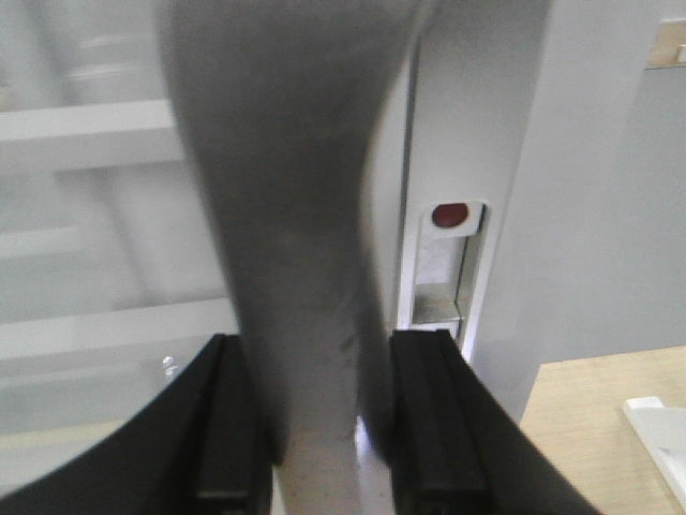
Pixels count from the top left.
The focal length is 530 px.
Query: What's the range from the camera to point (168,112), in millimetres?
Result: I'd estimate 178 millimetres.
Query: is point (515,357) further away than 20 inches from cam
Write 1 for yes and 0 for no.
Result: 0
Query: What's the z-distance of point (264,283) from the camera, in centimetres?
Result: Close to 7 centimetres.
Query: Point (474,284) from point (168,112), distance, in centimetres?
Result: About 14 centimetres, straight-line.
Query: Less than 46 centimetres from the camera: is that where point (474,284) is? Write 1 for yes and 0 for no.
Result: 1
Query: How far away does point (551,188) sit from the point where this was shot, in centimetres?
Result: Maybe 20 centimetres.
